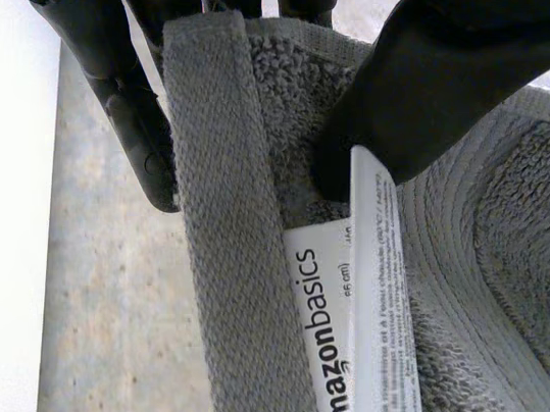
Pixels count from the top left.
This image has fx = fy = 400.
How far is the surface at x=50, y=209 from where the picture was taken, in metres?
Roughly 0.615 metres.
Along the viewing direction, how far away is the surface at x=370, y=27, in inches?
That's 33.3 inches.
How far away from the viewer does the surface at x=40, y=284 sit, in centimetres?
Around 54.3 centimetres.
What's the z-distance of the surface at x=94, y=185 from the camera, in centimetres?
About 63.5 centimetres.
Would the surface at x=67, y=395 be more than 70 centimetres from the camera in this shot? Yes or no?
no
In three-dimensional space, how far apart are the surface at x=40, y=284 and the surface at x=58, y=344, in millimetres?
86 millimetres or so.
